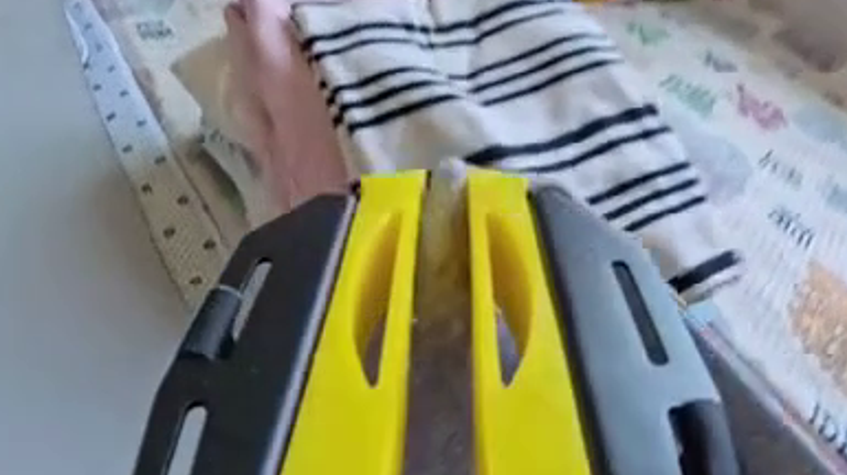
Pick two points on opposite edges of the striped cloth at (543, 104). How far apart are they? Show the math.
Actual span ≈ 36.3 cm
Endpoints: (293, 9), (689, 160)
Span in pixels = sqrt((689 - 293)^2 + (160 - 9)^2) = 424 px
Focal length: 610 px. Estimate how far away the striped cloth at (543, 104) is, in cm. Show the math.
Distance = focal length * actual span / span in pixels = 610 * 36.3 / 424 = 52.2 cm
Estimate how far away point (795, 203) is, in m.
0.79
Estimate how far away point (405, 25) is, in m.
0.51
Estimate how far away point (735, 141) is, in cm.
88.5
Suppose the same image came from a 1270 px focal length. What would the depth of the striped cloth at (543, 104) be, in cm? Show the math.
Distance = focal length * actual span / span in pixels = 1270 * 36.3 / 424 = 108.7 cm
